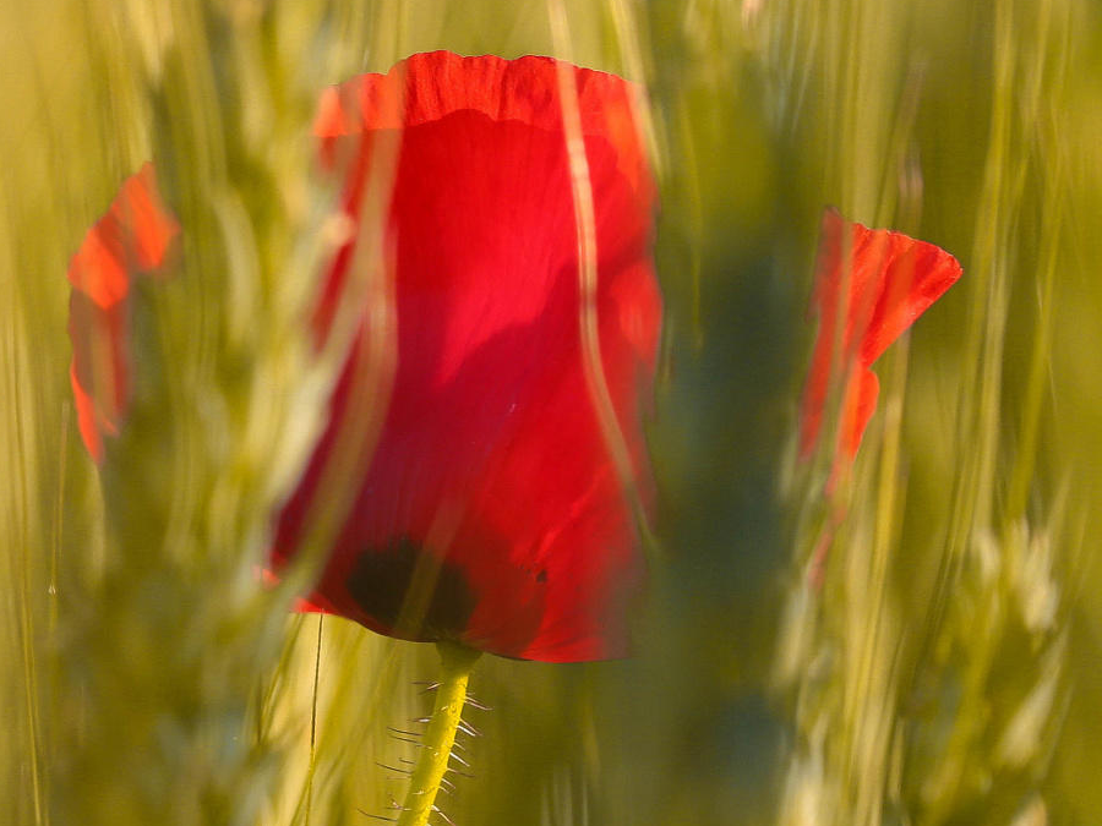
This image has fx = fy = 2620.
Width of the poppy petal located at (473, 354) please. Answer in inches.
1.8 inches, roughly.
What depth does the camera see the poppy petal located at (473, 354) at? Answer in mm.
200 millimeters.
